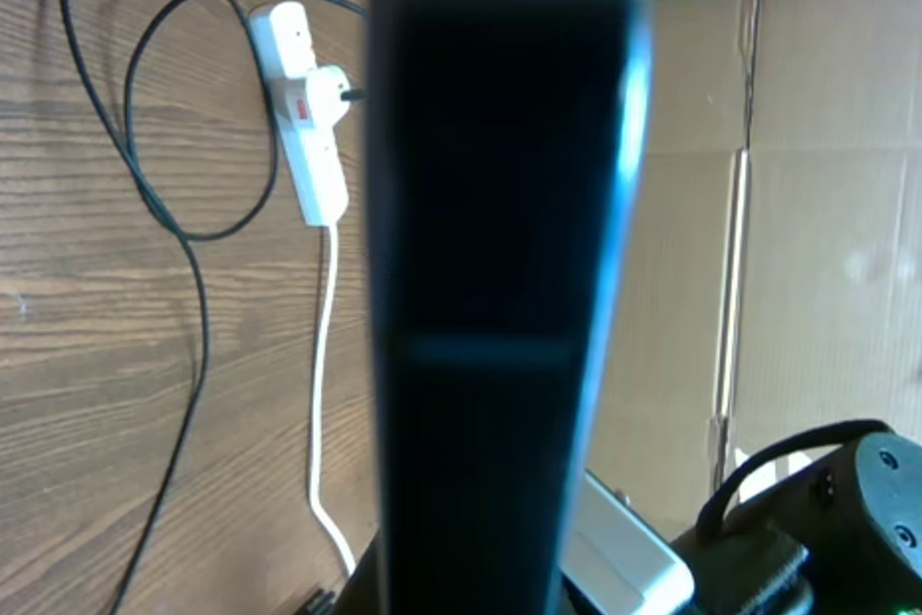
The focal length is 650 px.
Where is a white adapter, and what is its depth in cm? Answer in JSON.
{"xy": [308, 86], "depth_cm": 55.4}
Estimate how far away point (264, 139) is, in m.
0.583
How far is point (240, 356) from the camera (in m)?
0.567
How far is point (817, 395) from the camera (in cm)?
89.1
